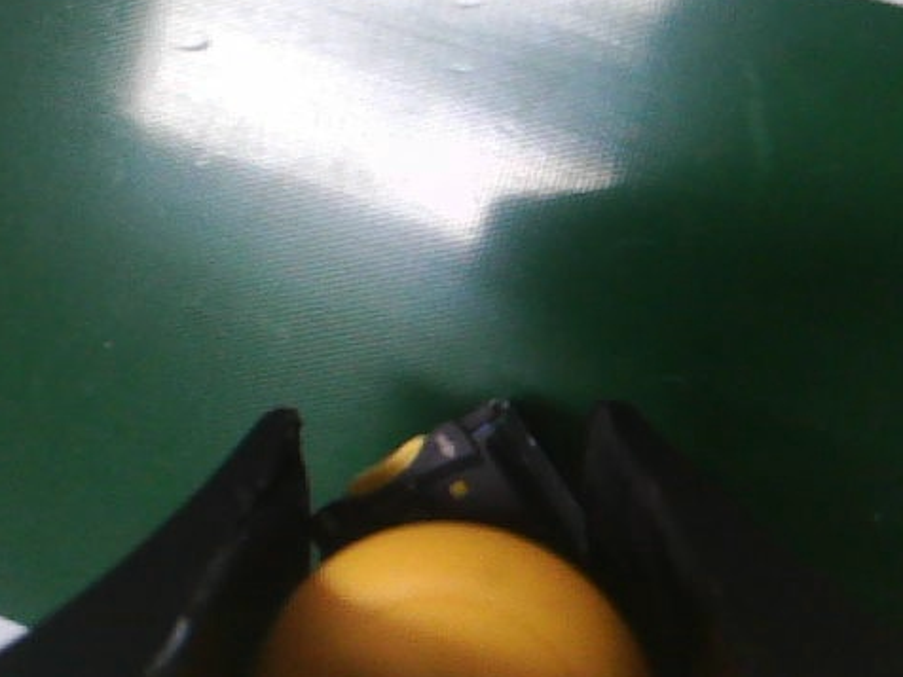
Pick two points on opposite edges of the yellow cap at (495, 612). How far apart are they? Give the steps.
True span ≈ 3.1 cm
Edge pixels: (283, 612), (615, 612)
Span in the image = 615 - 283 = 332 px
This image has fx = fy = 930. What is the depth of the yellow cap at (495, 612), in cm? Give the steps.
Distance from the camera = focal length * true span / span in the image = 930 * 3.1 / 332 = 8.7 cm
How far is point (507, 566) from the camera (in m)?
0.089
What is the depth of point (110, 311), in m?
0.171
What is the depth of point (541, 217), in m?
0.159
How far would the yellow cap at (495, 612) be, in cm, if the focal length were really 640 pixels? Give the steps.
Distance from the camera = focal length * true span / span in the image = 640 * 3.1 / 332 = 6.0 cm
